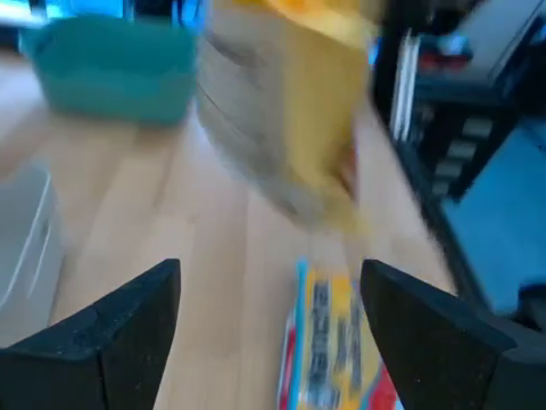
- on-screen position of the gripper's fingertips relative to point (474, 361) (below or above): above
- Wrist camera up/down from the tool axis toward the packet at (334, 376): down
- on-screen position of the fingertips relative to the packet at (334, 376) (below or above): above
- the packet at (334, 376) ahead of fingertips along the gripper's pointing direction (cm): 9.0
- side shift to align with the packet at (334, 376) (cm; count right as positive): +5.4
